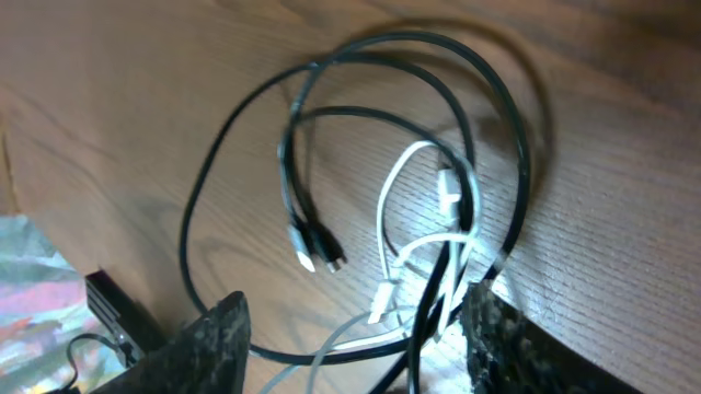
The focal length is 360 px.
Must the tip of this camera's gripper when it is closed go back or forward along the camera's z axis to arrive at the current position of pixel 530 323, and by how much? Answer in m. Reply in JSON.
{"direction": "back", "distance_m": 0.021}

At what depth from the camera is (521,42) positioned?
6.10 inches

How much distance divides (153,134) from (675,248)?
392 mm

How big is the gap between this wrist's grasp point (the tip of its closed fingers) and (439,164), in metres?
0.118

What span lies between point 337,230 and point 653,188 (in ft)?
0.540

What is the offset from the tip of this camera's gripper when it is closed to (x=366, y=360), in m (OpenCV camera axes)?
(0.014, 0.083, 0.158)

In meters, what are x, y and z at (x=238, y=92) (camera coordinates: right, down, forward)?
(-0.082, -0.077, 0.266)

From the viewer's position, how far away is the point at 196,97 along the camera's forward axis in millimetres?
296

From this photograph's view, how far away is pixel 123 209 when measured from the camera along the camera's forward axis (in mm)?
428

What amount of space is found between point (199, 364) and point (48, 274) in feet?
3.402

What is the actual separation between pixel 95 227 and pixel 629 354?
586mm

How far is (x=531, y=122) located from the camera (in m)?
0.160

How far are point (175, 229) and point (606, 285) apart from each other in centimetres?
35.9

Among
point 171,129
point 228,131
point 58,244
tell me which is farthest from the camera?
point 58,244

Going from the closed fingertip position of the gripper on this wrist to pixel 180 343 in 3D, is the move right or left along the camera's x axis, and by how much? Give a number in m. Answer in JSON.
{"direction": "left", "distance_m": 0.031}

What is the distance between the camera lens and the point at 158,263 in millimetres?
406

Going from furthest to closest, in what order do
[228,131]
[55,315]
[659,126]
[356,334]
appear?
[55,315] > [228,131] > [356,334] > [659,126]

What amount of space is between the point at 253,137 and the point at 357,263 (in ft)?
0.398

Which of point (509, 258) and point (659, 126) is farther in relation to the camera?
point (509, 258)

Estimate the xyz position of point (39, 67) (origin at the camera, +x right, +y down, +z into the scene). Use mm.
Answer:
(-417, -174, 477)

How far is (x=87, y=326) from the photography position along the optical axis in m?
0.981

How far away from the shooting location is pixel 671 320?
0.481ft

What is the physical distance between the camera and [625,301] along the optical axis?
154 mm

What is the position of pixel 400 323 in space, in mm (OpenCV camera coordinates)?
(34, 82, 228)

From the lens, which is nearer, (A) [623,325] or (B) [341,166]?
(A) [623,325]

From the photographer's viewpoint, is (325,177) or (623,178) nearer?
(623,178)

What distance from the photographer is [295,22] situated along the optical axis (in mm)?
222
